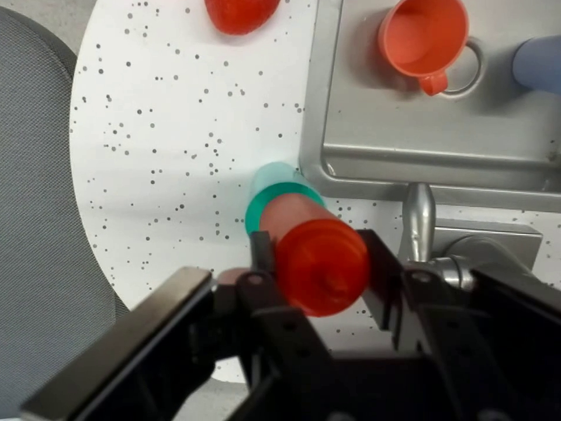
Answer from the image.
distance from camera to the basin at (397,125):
36.3 cm
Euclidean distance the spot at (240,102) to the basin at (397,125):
14.5 cm
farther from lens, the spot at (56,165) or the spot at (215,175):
the spot at (56,165)
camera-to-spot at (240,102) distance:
28.8 cm
